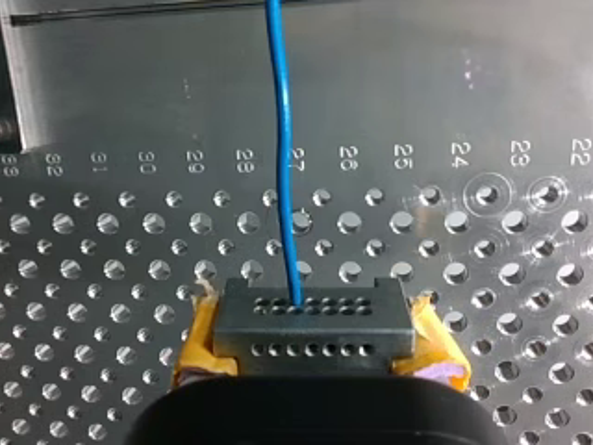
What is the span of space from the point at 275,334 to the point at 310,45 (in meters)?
0.121

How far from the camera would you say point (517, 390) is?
21.9 centimetres

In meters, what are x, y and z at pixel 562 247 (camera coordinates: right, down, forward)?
(0.097, 0.009, 0.203)

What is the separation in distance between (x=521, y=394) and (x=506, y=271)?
0.170 ft

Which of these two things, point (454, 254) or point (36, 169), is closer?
point (454, 254)

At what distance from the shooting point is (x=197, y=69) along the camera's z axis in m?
0.210

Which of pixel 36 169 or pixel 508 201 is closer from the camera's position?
pixel 508 201

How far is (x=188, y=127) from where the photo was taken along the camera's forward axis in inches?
8.51

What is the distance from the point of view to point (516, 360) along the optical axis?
216 millimetres

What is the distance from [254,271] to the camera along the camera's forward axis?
0.226 metres

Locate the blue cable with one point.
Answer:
(280, 139)

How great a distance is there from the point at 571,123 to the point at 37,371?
9.67 inches

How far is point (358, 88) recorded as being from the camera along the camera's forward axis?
0.201m

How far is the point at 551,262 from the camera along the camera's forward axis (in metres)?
0.205

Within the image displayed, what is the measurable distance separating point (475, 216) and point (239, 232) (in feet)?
0.297

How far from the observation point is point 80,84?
21.9 cm

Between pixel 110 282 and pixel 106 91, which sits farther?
pixel 110 282

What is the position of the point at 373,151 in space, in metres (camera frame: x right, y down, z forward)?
(0.028, -0.026, 0.206)
